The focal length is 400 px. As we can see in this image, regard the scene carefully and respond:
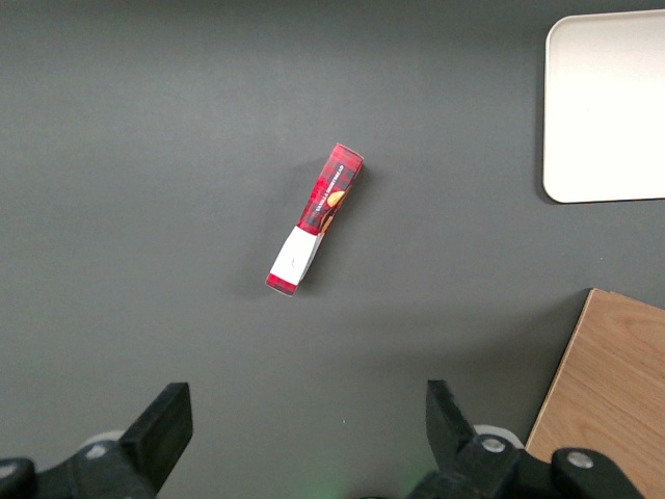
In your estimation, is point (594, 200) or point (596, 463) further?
point (594, 200)

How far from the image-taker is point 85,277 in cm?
65.2

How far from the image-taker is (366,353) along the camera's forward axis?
658 millimetres

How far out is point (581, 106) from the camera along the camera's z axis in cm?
59.8

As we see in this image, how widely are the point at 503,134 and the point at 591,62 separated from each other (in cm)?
16.0

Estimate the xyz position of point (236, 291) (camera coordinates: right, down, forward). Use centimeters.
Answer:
(-16.0, 5.9, 65.0)

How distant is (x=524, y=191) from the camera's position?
618 millimetres

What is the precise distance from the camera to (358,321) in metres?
0.651

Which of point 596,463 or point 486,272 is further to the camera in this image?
point 486,272

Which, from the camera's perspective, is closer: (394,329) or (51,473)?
(51,473)

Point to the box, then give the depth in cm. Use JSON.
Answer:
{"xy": [316, 219], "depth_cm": 52.6}

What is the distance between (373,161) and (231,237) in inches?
9.93

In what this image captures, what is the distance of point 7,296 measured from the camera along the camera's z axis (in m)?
0.660

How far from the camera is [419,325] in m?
0.649

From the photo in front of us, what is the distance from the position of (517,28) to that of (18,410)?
1010 millimetres

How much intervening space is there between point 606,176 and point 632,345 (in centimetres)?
25.4

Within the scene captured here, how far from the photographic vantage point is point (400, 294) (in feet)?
2.112

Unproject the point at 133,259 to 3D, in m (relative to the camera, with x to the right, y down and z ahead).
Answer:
(-0.325, 0.007, 0.647)
